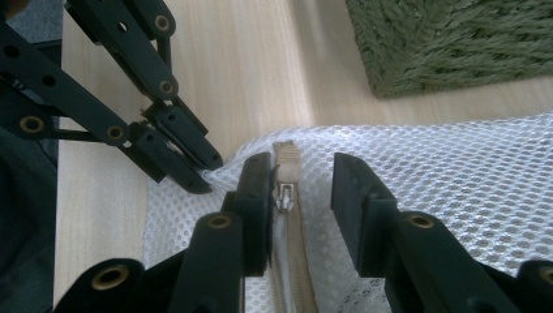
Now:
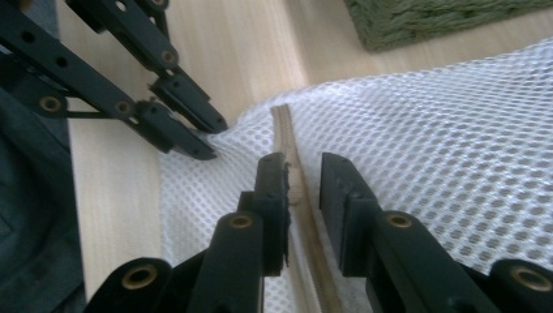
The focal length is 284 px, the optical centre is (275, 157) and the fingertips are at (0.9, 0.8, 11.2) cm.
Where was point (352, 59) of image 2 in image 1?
[361, 102]
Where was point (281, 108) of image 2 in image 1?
[284, 144]
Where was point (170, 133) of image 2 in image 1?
[164, 163]
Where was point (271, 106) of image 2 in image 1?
[274, 141]
